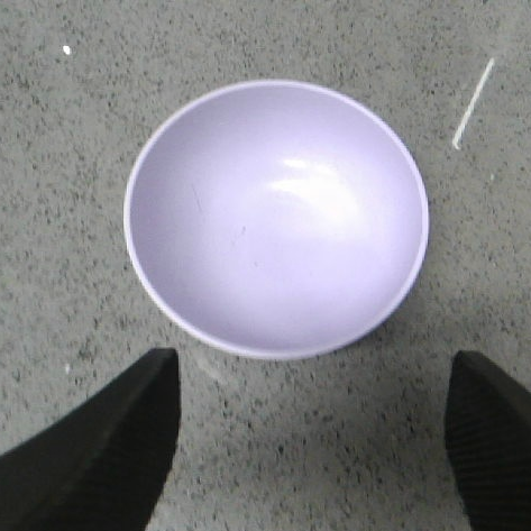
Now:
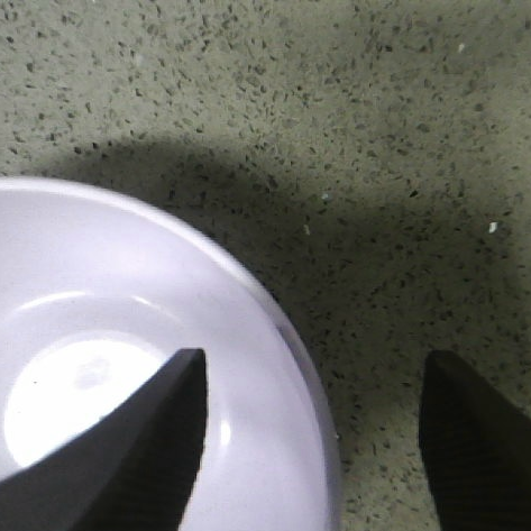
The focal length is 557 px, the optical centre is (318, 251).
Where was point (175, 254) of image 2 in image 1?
[344, 137]
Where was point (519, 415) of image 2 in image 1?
on the gripper
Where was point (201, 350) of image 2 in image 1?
on the gripper
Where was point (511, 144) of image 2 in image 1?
[498, 141]
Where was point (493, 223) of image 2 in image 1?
[492, 177]
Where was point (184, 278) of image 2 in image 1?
[340, 161]
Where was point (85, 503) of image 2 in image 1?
on the gripper
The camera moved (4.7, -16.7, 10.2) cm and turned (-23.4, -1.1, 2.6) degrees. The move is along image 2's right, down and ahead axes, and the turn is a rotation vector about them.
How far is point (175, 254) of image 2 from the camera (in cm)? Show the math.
Match in image 1: (344, 137)
Lens distortion: small
Corrected for the turn = (344, 137) rotated by (23.4, 1.1, -2.6) degrees = (349, -140)
Shift in y = -140 - 254 = -394 px
Pixels from centre = -140 - 251 = -391 px
Depth = (focal length * move down - pixels from centre * move ahead) / shift = (557 * (-16.7) - (-391) * 10.2) / (-394) = (-9301.9 - (-3988.2)) / (-394) = -5313.7 / (-394) = 13.5 cm
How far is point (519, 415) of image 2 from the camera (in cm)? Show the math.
Match in image 1: it moves with the camera, so can't triangulate
Depth by eye: about 9.1 cm
